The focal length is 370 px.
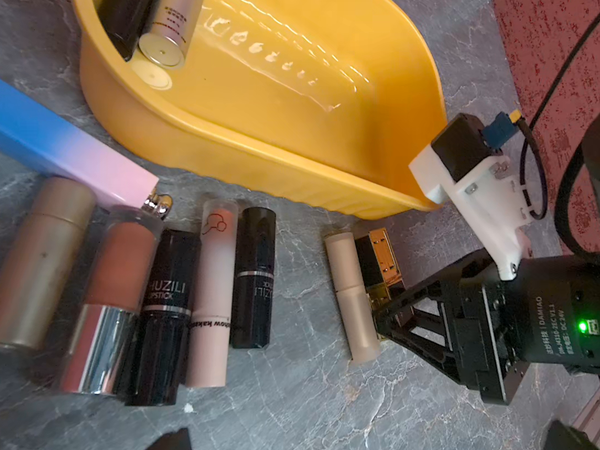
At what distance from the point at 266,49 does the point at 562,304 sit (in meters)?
0.253

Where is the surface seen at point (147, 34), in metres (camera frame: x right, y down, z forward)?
(-0.077, -0.094, 0.218)

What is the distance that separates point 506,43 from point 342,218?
663 mm

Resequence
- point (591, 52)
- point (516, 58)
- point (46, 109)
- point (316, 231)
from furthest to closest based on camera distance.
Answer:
point (516, 58)
point (591, 52)
point (316, 231)
point (46, 109)

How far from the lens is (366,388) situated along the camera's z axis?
258 mm

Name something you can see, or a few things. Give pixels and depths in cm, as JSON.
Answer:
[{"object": "beige tube", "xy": [351, 298], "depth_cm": 25.4}, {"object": "blue-to-pink box", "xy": [49, 141], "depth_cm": 17.9}, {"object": "black-and-gold square lipstick", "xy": [378, 261], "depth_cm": 26.6}, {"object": "silver tube", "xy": [178, 4], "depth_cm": 22.7}]

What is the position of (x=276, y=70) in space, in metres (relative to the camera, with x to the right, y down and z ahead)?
(-0.014, -0.107, 0.288)

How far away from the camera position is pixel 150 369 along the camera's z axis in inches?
6.88

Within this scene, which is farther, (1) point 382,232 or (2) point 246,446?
(1) point 382,232

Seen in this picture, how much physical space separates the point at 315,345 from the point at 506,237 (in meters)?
0.136

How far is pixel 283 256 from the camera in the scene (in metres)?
0.251

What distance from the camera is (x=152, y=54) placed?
0.229m

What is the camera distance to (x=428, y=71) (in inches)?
12.03

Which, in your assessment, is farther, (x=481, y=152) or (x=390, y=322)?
(x=390, y=322)

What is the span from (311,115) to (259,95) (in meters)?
0.043

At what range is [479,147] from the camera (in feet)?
0.653

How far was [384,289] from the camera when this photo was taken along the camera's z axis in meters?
0.265

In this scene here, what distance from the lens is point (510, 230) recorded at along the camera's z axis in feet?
0.641
